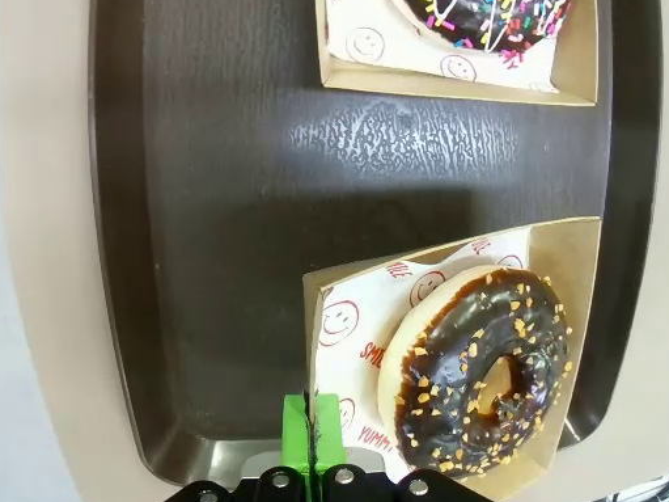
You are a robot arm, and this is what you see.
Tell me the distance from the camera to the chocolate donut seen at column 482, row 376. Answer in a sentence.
The camera sees the chocolate donut seen at column 482, row 376 at a depth of 0.161 m.

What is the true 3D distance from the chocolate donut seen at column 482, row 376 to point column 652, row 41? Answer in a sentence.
A straight line from the chocolate donut seen at column 482, row 376 to point column 652, row 41 would be 0.207 m long.

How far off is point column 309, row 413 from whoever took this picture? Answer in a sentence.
Seen from the camera, point column 309, row 413 lies at a depth of 0.127 m.

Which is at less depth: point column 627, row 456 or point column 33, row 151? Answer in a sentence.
From the camera's viewpoint, the closer of point column 627, row 456 and point column 33, row 151 is point column 33, row 151.

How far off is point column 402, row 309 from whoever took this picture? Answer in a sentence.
Relative to the camera, point column 402, row 309 sits at a depth of 0.159 m.

